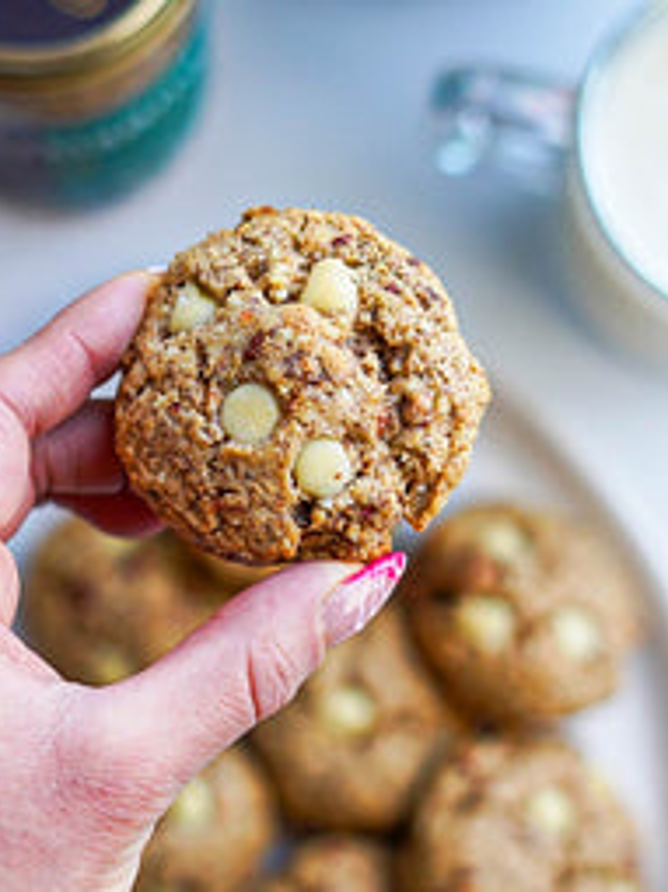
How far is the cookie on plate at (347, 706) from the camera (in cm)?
44.6
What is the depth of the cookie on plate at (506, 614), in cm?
43.8
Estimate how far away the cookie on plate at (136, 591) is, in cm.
43.8
